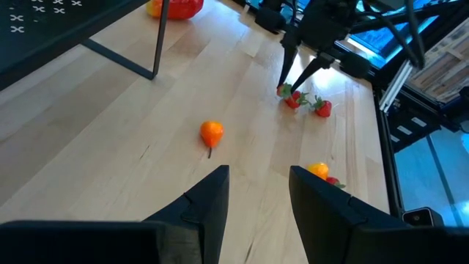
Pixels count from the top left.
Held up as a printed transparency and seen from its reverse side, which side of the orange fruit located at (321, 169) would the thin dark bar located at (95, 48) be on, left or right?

right

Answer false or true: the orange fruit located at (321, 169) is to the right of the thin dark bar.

true

